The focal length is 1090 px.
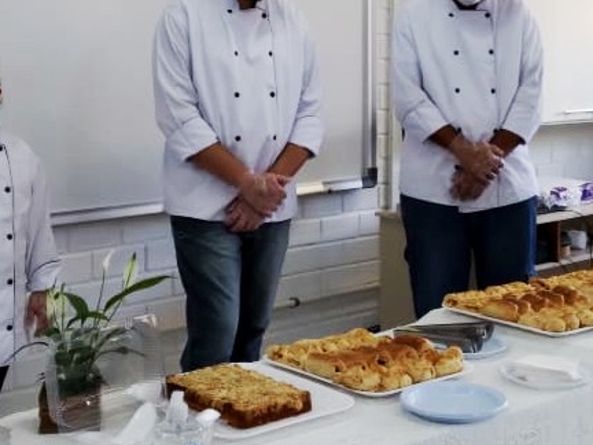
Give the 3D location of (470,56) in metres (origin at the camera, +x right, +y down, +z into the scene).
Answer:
(0.55, -0.52, 3.48)

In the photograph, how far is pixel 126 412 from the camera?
73.6 inches

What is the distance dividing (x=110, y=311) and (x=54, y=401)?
9.0 inches

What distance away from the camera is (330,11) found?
4293 mm

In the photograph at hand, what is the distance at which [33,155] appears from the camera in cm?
299

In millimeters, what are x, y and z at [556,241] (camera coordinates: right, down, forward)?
(1102, 79, 4679)

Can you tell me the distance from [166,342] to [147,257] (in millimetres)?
336

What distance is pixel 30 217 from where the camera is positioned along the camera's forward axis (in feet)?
9.78

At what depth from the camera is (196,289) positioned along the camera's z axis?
3.14 m

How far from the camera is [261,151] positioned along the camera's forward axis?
3231 mm

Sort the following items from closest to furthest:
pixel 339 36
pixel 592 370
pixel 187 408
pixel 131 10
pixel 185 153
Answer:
pixel 187 408 → pixel 592 370 → pixel 185 153 → pixel 131 10 → pixel 339 36

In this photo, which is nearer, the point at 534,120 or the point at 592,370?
the point at 592,370

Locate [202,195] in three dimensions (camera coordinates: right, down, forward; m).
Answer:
(-0.27, -0.08, 3.11)

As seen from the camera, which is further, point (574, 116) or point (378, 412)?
point (574, 116)

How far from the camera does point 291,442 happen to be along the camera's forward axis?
183 centimetres

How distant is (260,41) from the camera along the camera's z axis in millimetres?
3203

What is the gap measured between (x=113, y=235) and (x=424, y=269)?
108 cm

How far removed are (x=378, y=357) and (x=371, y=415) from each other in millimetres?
192

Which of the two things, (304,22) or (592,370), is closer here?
(592,370)

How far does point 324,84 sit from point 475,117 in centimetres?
97

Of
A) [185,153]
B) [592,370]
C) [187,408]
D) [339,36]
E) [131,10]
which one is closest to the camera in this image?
[187,408]

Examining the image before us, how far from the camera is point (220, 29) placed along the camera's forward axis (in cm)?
314

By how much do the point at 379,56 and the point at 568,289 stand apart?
2.05 metres
